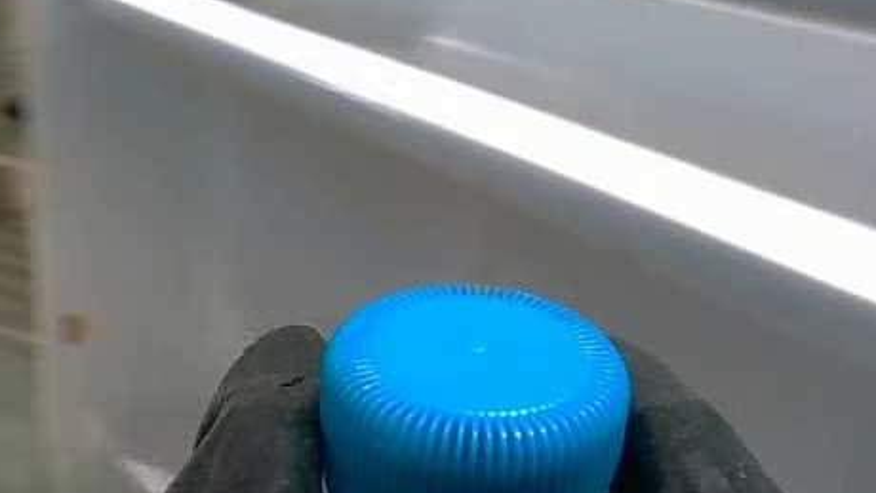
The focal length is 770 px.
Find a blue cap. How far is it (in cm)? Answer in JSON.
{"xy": [473, 402], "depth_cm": 6.7}
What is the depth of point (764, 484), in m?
0.065
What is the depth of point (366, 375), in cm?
7.0
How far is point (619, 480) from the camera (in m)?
0.074
